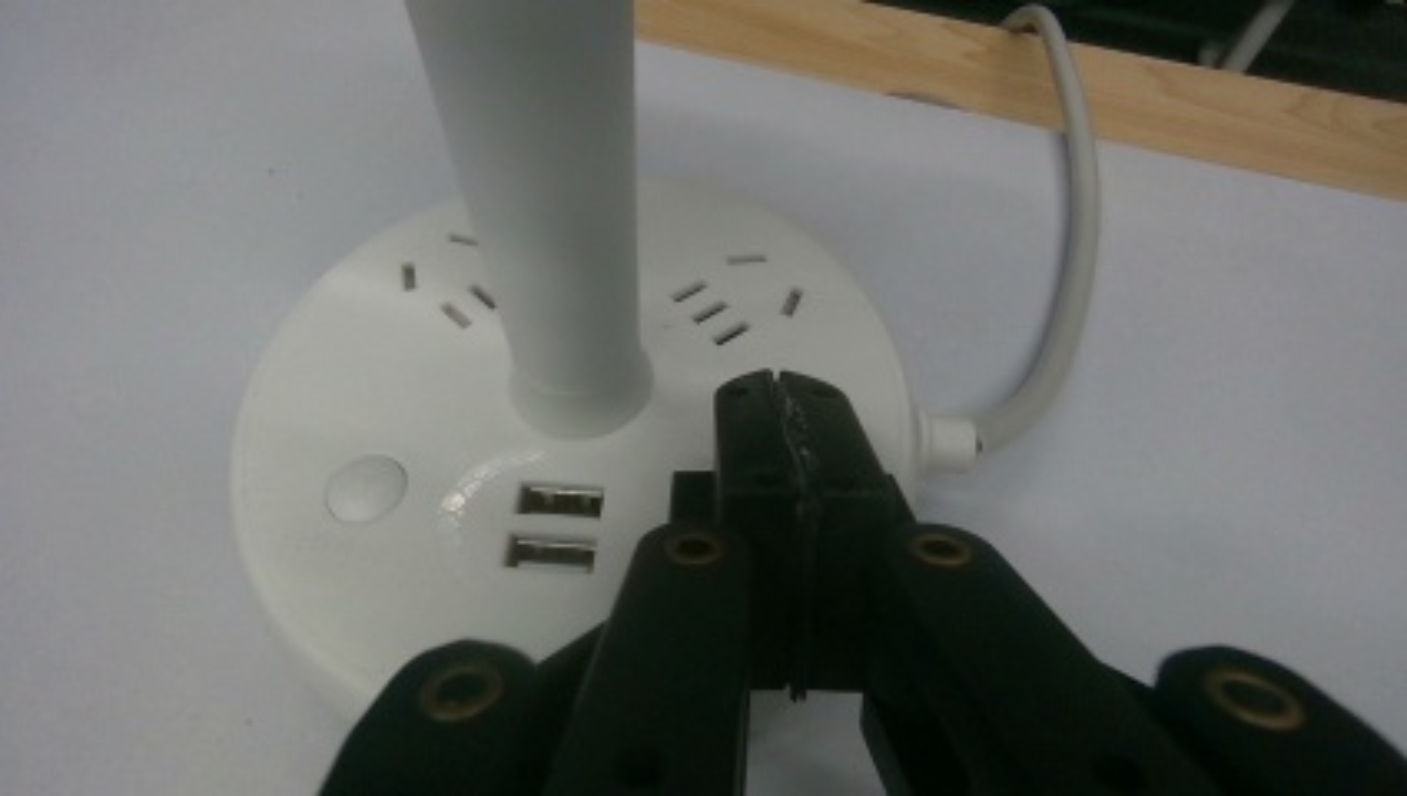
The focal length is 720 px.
[INFO] the round button at pixel x=370, y=482_width: 12 mm
